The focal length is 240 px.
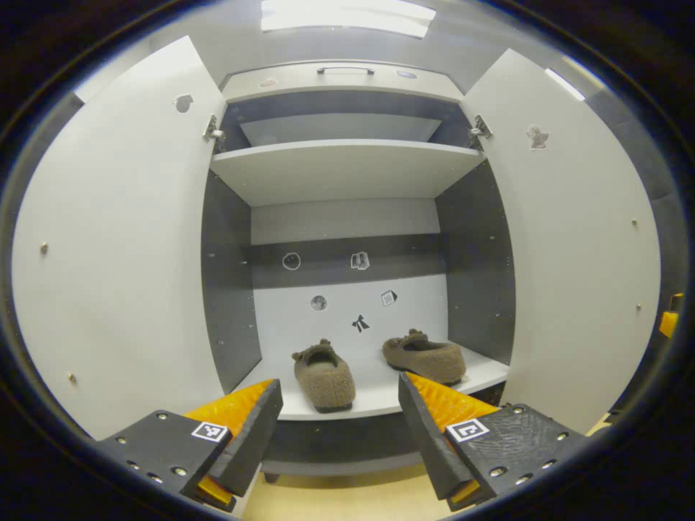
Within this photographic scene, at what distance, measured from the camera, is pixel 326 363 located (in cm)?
37.4

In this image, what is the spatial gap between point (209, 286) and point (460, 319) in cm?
56.8

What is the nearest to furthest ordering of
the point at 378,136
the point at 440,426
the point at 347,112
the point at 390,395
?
1. the point at 440,426
2. the point at 390,395
3. the point at 347,112
4. the point at 378,136

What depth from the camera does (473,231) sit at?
463mm

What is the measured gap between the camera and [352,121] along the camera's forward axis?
46.7 centimetres

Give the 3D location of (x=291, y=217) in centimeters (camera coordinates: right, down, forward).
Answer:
(-14.6, -12.9, 58.5)

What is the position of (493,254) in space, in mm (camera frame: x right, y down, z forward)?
(293, -15, 398)

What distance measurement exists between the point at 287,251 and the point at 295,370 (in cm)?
33.4

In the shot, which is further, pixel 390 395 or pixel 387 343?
pixel 387 343

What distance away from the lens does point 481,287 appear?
17.58 inches

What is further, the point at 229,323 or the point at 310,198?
the point at 310,198

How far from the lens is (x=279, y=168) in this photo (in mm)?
401

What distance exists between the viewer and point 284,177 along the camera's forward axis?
0.441m

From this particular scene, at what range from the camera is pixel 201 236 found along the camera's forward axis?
31.1 cm

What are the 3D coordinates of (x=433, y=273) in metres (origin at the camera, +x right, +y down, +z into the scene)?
(0.237, 0.039, 0.607)

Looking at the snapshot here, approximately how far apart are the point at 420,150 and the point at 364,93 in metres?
0.191

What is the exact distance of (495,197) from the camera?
36.7 cm

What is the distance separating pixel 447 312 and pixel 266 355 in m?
0.517

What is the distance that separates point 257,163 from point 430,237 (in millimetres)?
485

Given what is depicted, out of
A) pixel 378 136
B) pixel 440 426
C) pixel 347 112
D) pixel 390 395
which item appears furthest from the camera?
pixel 378 136

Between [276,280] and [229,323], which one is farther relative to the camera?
[276,280]

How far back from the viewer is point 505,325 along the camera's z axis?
1.164 feet

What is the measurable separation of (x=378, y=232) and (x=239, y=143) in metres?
0.433
